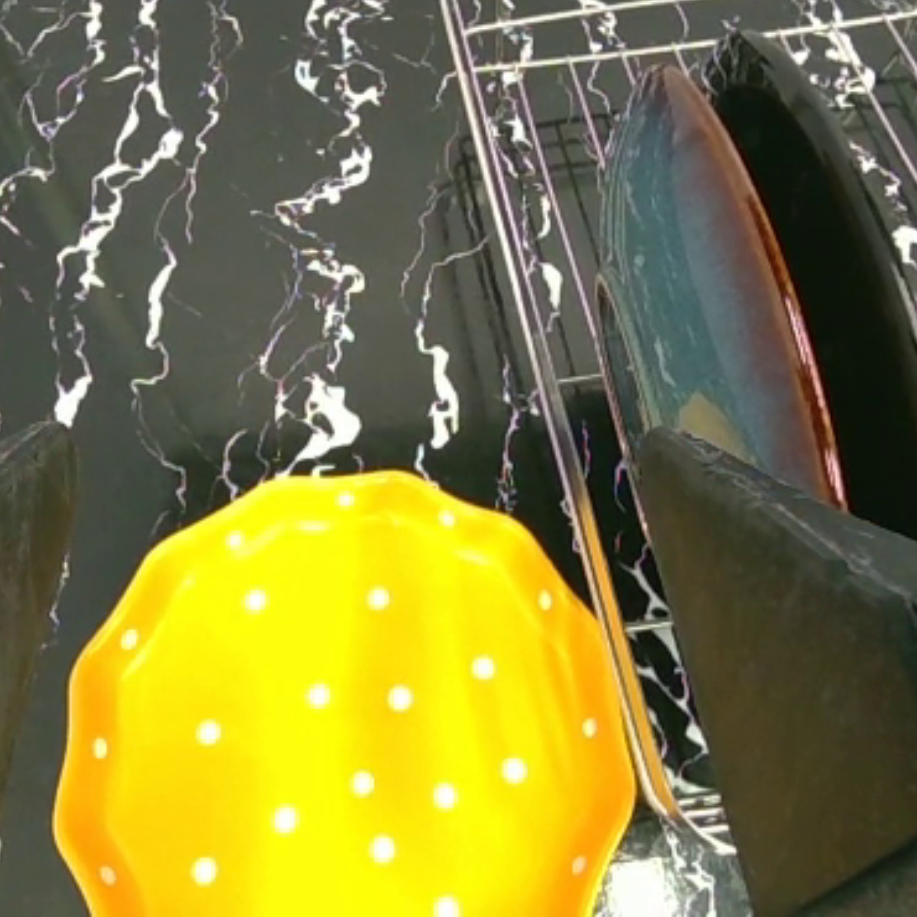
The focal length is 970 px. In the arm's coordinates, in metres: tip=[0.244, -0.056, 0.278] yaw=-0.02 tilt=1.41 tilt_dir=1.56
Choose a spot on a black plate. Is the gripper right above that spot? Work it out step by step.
Black plate: at (866, 335)
Going straight down, the gripper lands at: (399, 714)
Gap right in the image ≈ 0.109 m
Gap up in the image ≈ 0.051 m
Image right, in the arm's axes = (cos(yaw), sin(yaw)) = (cos(-0.02), sin(-0.02)) = (1.000, -0.020)
Image up, in the arm's axes = (-sin(yaw), cos(yaw)) = (0.020, 1.000)
Move = gap right × image right + gap up × image up = 0.109 × (1.000, -0.020) + 0.051 × (0.020, 1.000) = (0.110, 0.049) m
New position = tip + move = (0.244, -0.056) + (0.110, 0.049) = (0.354, -0.007) m
Length of the move = √(0.110² + 0.049²) = 0.120 m
Lined up (within 0.02 m)? 0.120 ≥ 0.02, so no
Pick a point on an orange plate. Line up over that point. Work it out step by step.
Orange plate: at (343, 695)
Going straight down, the gripper lands at: (399, 714)
Gap right in the image ≈ -0.020 m
Gap up in the image ≈ 0.007 m
Image right, in the arm's axes = (cos(yaw), sin(yaw)) = (cos(-0.02), sin(-0.02)) = (1.000, -0.020)
Image up, in the arm's axes = (-sin(yaw), cos(yaw)) = (0.020, 1.000)
Move = gap right × image right + gap up × image up = -0.020 × (1.000, -0.020) + 0.007 × (0.020, 1.000) = (-0.020, 0.007) m
New position = tip + move = (0.244, -0.056) + (-0.020, 0.007) = (0.224, -0.049) m
Length of the move = √((-0.020)² + 0.007²) = 0.021 m
Lined up already (within 0.02 m)? 0.021 ≥ 0.02, so no
